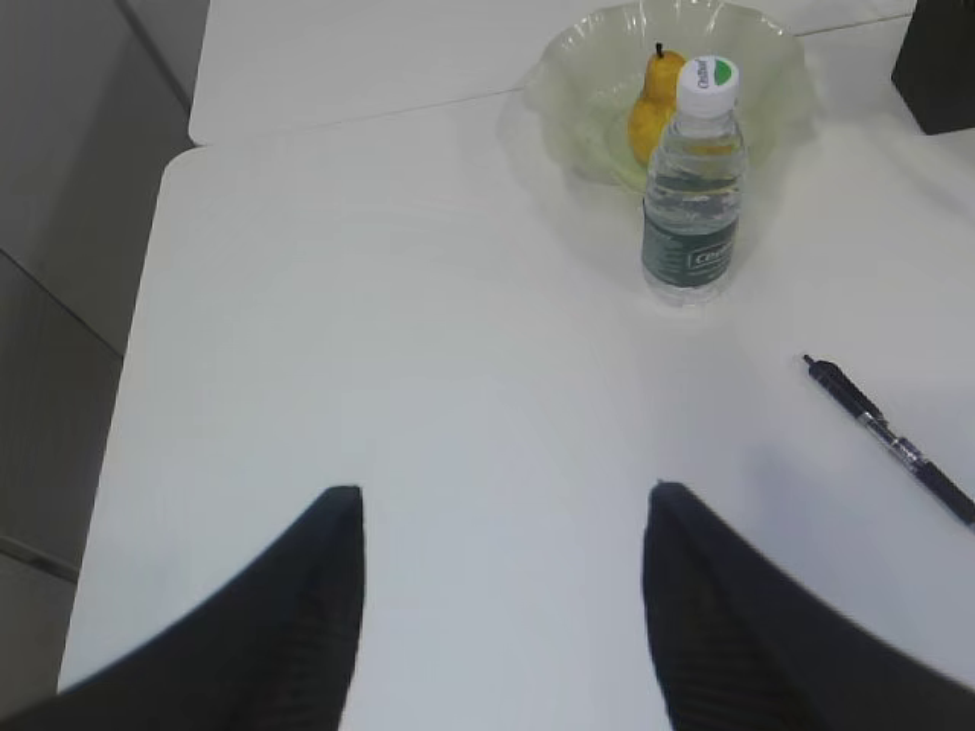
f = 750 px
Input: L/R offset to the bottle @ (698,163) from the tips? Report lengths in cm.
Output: Right 11.5 cm.
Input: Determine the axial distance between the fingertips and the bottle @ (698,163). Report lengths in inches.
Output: Approximately 13.2 in.
